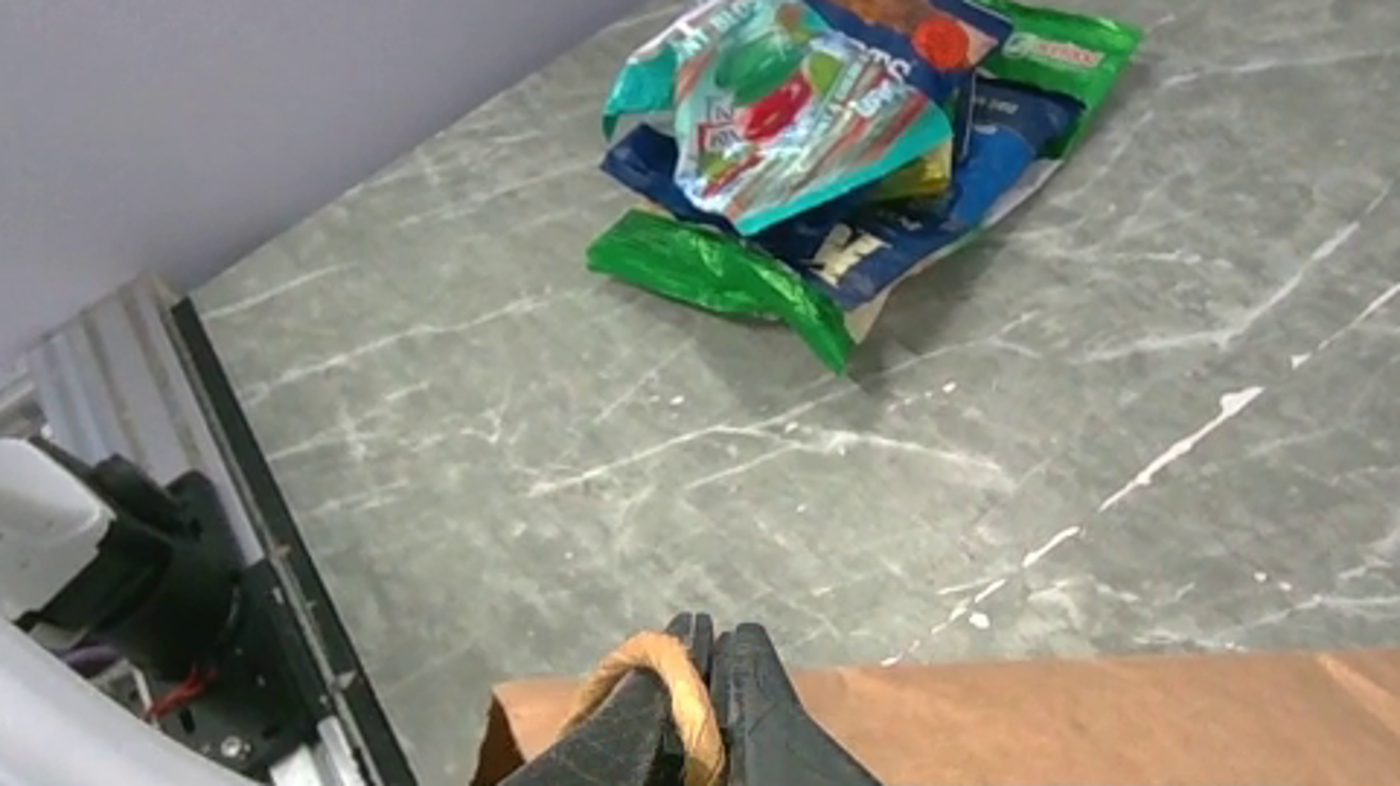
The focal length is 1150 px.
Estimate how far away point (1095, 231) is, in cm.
60.5
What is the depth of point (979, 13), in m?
0.604
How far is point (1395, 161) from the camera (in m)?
0.582
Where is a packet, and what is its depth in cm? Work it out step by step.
Position in the image: (790, 117)
Edges: (666, 29), (856, 187)
Size in pixels = √((856 − 666)² + (187 − 29)²) = 247 px
Real size ≈ 12.2 cm
Depth = focal length × real size ÷ size in pixels = 1150 × 12.2 ÷ 247 = 56.8 cm
